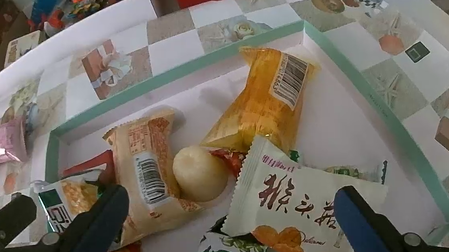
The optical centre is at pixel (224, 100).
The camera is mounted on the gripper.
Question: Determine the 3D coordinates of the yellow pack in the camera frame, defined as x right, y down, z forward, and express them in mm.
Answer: (25, -9, 166)

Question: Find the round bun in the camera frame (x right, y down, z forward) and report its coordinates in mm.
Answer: (-20, 38, 157)

